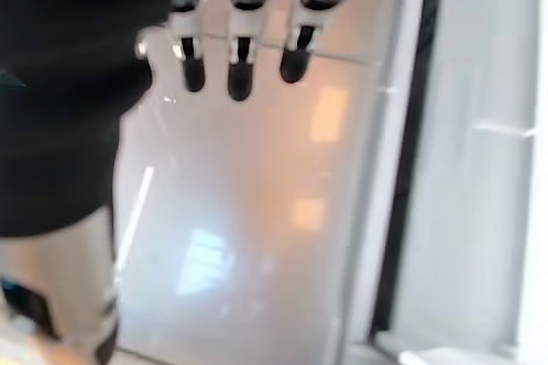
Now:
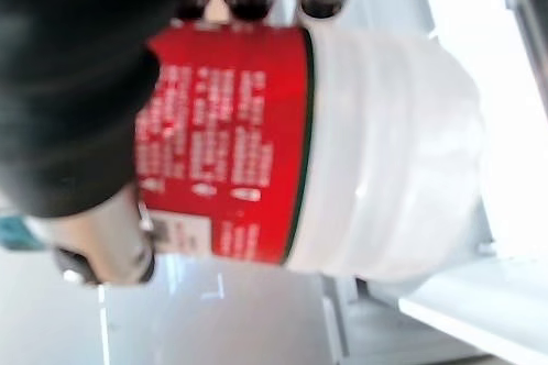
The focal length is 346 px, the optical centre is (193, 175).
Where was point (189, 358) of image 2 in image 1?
[203, 318]
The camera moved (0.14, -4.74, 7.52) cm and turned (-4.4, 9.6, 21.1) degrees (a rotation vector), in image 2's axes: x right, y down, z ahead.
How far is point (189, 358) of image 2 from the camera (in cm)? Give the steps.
In image 1: (203, 318)
Lens distortion: small
Without the rotation = (203, 318) rotated by (4.4, -9.6, -21.1) degrees = (191, 286)
Parallax in y = 286 - 358 = -72 px
Pixels from centre = 286 - 175 = 111 px
Depth = (focal length * move down - pixels from centre * move ahead) / parallax = (346 * (-4.74) - 111 * 7.52) / (-72) = (-1640.04 - 834.72) / (-72) = -2474.76 / (-72) = 34.4 cm
